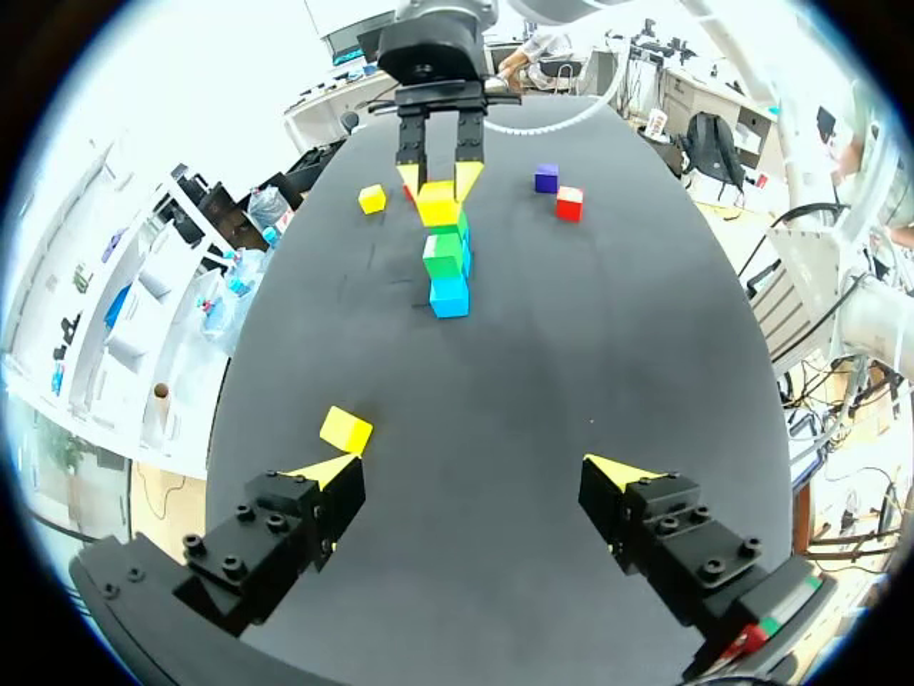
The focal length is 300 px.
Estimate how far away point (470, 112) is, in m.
0.200
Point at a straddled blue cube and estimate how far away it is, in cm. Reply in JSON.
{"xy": [449, 296], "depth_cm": 26.7}
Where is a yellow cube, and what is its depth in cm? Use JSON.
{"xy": [347, 432], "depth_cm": 22.4}
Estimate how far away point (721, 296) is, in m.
0.247
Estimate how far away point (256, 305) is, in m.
0.368
